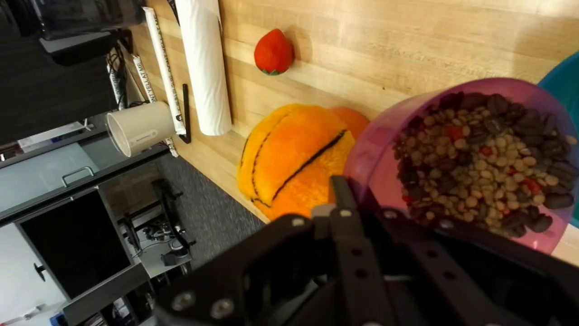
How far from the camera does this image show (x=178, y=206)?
460.7 cm

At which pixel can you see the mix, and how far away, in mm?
(479, 167), 171 mm

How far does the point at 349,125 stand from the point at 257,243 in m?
0.237

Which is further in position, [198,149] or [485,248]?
[198,149]

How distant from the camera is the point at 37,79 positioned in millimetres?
1001

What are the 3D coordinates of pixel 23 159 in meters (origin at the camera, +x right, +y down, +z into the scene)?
(-2.949, -0.037, 3.675)

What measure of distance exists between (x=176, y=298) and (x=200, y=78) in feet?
1.451

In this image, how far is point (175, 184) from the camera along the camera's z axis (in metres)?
4.285

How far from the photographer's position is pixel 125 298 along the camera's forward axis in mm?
4625

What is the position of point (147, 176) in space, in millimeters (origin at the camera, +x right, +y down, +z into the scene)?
(-1877, 182, 4356)

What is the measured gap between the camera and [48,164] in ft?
12.004

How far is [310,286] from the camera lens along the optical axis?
4.85 inches

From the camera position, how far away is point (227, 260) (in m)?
0.098

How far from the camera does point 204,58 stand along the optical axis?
46.7cm

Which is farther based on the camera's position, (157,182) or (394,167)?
(157,182)

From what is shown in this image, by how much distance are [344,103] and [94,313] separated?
5.184 metres

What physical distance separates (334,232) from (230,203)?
125.75 inches

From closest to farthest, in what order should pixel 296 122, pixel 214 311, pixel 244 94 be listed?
1. pixel 214 311
2. pixel 296 122
3. pixel 244 94
